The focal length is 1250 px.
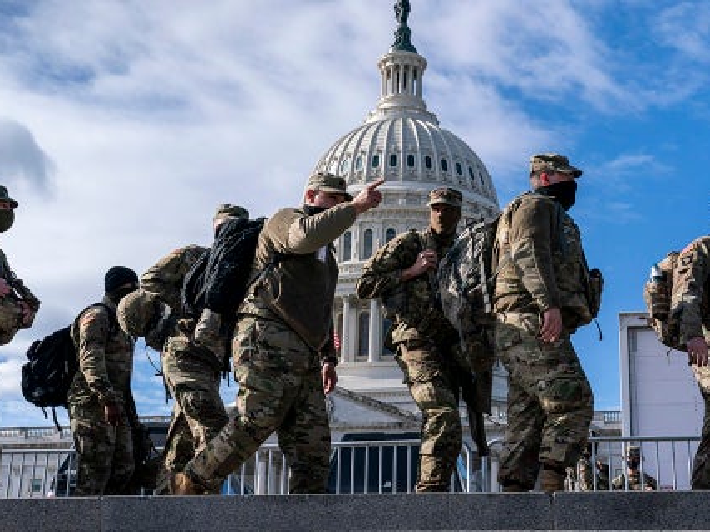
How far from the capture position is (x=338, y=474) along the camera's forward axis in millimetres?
10392

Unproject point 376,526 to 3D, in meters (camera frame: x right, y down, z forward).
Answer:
(0.09, 1.13, 5.41)

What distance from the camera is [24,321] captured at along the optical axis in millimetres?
7806

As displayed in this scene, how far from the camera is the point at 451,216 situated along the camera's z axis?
27.2ft

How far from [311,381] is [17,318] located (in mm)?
2074

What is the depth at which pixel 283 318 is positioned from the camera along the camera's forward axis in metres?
6.60

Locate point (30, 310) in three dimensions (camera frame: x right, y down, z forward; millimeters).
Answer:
(-2061, 280, 7950)

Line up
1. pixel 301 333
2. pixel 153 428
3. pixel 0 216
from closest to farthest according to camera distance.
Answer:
pixel 301 333, pixel 0 216, pixel 153 428

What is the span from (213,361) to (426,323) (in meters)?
1.44

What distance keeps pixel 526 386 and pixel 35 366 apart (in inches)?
177

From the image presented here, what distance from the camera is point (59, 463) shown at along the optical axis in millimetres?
11876

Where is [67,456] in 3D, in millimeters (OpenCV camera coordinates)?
(-2571, 1702, 11180)

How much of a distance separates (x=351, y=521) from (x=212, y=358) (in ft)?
9.69

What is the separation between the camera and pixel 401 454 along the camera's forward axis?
1149cm

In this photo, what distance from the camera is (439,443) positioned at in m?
7.44

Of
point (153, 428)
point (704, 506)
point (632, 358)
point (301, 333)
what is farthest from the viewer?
point (632, 358)

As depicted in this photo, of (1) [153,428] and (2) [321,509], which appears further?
(1) [153,428]

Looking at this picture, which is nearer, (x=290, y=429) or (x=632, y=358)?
(x=290, y=429)

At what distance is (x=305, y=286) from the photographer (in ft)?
22.1

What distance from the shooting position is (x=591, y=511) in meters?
5.24

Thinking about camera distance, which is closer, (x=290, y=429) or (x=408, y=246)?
(x=290, y=429)

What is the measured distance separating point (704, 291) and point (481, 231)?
143 centimetres

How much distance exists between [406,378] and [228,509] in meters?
2.55
